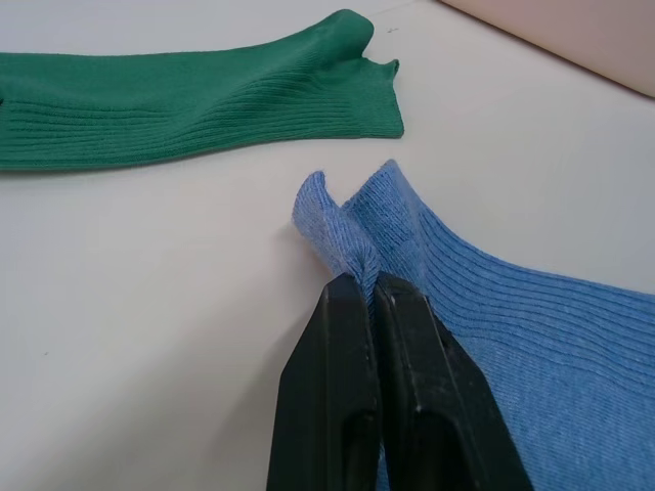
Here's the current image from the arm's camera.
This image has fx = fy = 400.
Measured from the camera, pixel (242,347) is 11.2 cm away.
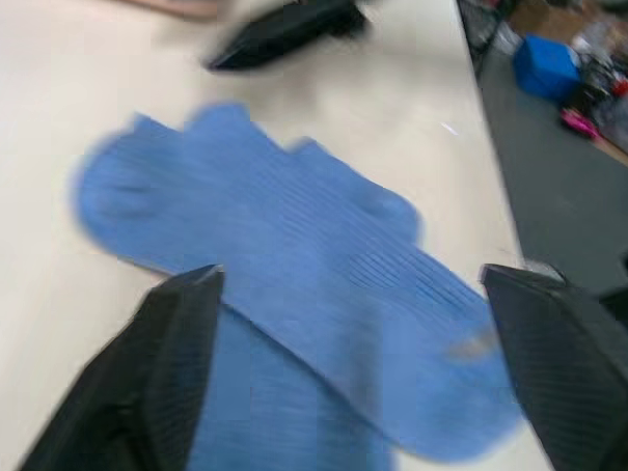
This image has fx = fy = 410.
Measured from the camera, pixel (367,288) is 17.9 cm away.
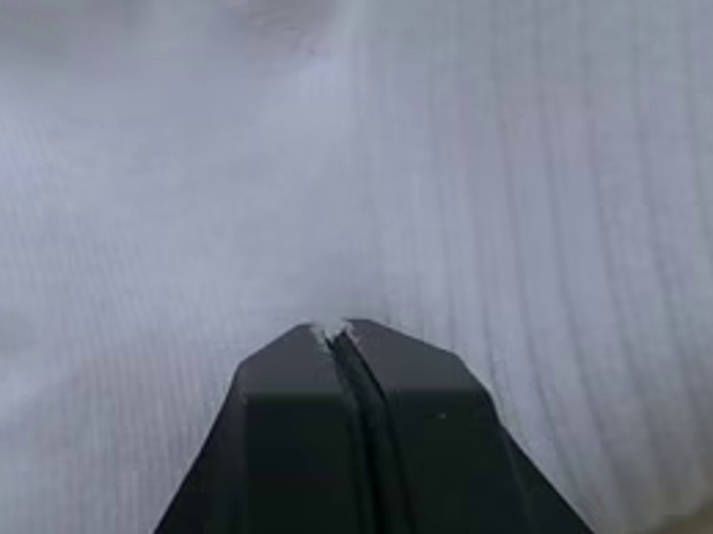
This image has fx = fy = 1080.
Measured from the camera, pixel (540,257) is 9.7 cm away.
